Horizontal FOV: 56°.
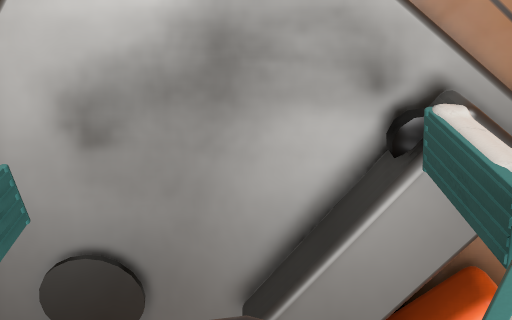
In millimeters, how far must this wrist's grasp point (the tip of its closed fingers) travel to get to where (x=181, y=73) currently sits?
49

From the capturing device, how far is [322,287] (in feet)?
0.709

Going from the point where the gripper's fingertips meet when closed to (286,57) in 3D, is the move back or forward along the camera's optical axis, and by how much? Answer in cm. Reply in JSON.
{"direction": "forward", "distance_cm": 2.5}

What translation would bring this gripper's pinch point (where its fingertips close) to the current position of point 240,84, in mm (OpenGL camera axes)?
(6, 33, -30)

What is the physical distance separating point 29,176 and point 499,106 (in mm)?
211

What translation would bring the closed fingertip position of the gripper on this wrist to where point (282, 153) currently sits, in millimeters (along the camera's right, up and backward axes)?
(25, 5, -45)

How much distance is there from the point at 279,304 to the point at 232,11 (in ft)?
0.428

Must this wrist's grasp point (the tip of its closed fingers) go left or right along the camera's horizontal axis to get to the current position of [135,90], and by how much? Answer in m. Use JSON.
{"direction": "left", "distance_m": 0.038}

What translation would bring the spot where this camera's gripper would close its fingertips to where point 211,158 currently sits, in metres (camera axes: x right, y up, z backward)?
(-0.007, 0.002, -0.045)

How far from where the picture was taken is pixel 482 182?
13.0 cm

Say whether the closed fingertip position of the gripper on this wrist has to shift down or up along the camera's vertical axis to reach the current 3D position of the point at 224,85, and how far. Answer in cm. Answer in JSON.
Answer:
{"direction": "up", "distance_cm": 3.3}

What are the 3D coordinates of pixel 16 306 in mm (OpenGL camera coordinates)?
(-124, -76, -250)

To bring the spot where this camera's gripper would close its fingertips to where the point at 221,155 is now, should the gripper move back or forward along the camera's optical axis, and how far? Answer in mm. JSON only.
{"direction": "forward", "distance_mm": 44}

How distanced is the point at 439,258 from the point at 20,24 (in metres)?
0.199

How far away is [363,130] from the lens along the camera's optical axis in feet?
0.700

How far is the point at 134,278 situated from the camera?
0.778 ft

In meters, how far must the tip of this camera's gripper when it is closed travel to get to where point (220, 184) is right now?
0.052

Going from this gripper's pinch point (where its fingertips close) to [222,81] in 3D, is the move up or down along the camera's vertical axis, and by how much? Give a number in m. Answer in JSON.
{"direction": "up", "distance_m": 0.035}

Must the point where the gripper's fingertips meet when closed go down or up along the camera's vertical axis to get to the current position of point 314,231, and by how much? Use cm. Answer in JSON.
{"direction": "down", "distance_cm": 3.2}

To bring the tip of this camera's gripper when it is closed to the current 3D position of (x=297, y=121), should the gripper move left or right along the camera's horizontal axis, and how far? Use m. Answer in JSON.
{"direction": "right", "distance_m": 0.031}
